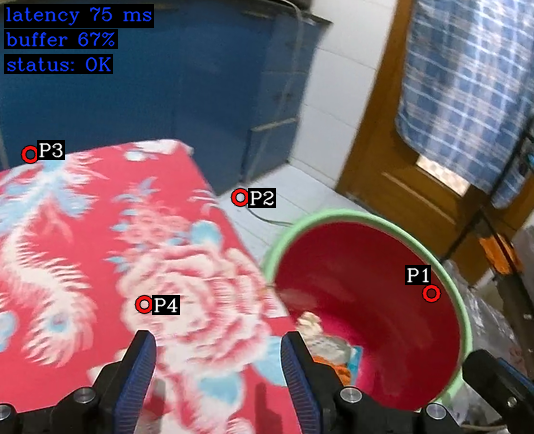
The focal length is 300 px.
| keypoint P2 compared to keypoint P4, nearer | keypoint P4 |
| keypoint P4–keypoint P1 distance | 0.335m |
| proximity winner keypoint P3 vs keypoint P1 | keypoint P1 |
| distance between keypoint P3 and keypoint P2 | 0.870m |
